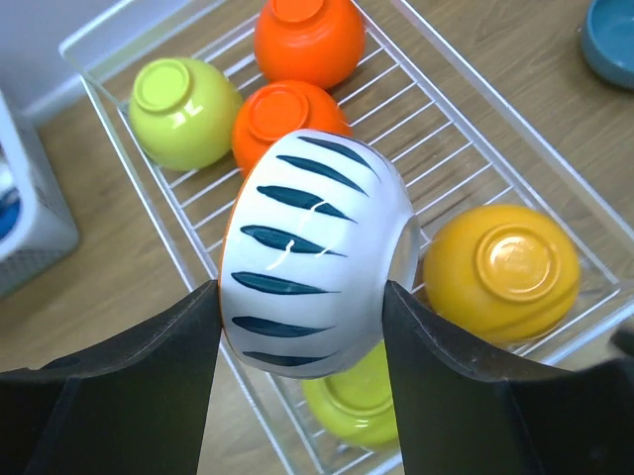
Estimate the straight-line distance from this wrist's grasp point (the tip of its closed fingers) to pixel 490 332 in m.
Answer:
0.177

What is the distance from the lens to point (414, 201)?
37.9cm

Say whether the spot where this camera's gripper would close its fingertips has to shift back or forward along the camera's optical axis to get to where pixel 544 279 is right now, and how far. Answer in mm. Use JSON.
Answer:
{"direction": "forward", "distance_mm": 98}

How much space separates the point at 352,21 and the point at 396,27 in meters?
0.106

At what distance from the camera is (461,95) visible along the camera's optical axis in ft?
1.308

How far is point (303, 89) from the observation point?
0.320 m

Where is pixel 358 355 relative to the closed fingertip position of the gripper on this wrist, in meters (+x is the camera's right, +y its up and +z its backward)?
(0.021, -0.025, -0.001)

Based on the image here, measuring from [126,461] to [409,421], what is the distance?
69mm

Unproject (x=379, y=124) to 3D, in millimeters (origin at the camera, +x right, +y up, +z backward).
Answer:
(63, 124, -405)

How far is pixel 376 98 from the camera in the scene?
414mm

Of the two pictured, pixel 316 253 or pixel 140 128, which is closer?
pixel 316 253

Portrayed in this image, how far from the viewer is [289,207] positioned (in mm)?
132

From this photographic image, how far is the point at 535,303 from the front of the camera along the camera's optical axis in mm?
248

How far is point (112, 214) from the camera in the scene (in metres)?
0.434

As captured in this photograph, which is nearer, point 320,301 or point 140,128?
point 320,301

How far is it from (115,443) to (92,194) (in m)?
0.446

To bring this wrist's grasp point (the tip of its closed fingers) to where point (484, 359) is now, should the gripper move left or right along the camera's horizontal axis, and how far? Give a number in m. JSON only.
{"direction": "right", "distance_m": 0.039}

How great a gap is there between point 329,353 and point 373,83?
354 mm

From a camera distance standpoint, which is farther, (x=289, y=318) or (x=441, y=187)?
(x=441, y=187)

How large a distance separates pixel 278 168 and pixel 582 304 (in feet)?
1.053

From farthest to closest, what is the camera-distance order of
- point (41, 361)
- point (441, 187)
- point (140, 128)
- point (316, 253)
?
point (41, 361) > point (441, 187) > point (140, 128) > point (316, 253)

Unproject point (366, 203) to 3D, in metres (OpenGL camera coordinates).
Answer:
(0.016, 0.014, -0.137)

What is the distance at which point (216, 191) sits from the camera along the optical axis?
41.8 cm

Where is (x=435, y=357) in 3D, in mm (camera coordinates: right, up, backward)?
(24, -24, -80)

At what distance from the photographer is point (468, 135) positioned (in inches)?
15.11

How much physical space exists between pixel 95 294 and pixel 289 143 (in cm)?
36.3

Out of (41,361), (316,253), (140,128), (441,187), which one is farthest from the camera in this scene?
(41,361)
